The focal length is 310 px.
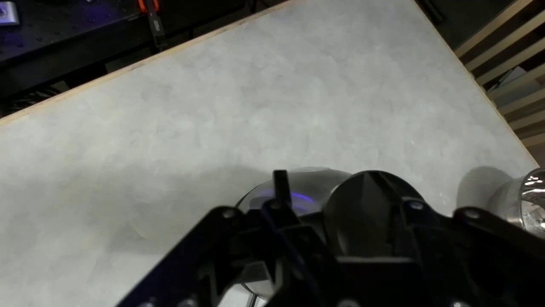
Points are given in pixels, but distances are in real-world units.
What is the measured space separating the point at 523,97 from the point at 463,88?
518mm

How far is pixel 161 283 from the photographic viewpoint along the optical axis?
84 millimetres

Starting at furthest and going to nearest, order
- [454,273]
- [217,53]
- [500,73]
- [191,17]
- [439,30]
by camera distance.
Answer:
[439,30], [500,73], [191,17], [217,53], [454,273]

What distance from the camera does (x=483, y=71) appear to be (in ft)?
3.409

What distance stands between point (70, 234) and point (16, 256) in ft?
0.188

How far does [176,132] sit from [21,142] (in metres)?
0.190

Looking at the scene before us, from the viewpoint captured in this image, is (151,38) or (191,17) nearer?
(151,38)

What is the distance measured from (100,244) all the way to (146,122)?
17.3cm

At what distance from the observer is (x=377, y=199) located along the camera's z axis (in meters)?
0.150

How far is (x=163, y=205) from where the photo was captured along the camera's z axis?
1.393 ft

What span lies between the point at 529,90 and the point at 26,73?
4.186 ft

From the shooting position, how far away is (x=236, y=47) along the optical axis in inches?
20.71

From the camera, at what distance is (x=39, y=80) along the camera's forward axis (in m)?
0.450

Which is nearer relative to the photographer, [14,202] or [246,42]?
[14,202]

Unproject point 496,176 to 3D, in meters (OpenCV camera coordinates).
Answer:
(0.452, 0.043, 0.629)

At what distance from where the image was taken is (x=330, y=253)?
0.091 meters

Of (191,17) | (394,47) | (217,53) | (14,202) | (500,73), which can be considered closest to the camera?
(14,202)

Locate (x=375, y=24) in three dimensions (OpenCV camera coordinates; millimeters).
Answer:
(211, -267, 639)

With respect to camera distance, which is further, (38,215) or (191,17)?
(191,17)

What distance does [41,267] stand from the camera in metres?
0.367

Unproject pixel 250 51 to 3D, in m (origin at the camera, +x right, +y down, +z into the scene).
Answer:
(-0.036, -0.177, 0.533)

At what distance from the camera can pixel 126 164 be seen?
16.75 inches

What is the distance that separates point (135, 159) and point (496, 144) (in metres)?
0.693
